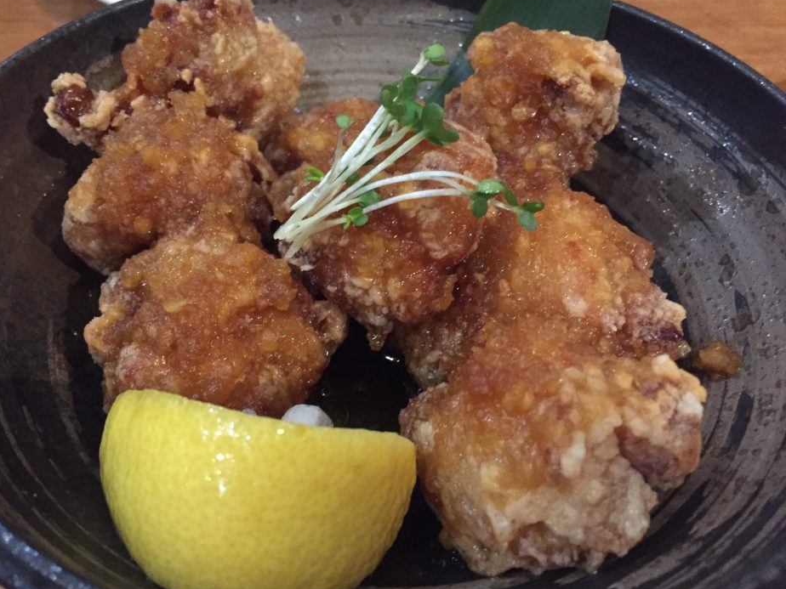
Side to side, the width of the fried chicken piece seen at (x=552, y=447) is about 5.8 cm.
